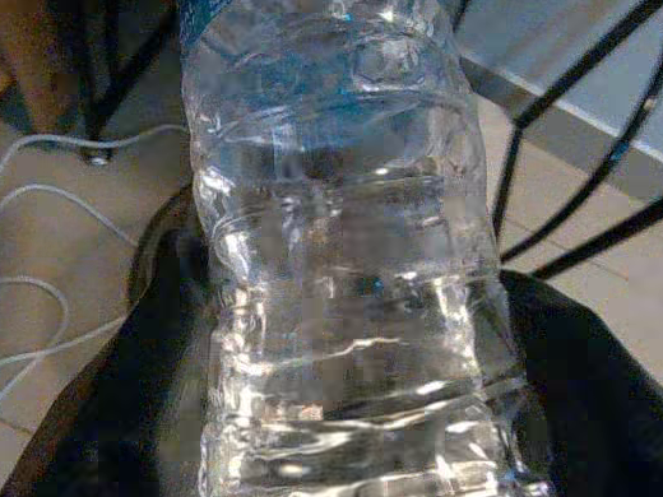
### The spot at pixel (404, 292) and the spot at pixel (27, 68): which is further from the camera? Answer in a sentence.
The spot at pixel (27, 68) is farther.

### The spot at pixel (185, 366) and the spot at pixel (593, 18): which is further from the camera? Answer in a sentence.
The spot at pixel (593, 18) is farther.

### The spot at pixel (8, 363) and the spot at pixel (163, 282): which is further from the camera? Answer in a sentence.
The spot at pixel (8, 363) is farther.

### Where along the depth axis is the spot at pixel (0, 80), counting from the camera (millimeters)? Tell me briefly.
Depth: 588 mm.

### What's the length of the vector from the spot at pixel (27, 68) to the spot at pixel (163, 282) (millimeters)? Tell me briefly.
About 587 mm apart.

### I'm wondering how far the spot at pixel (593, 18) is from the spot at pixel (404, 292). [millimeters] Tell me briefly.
787 mm or so.

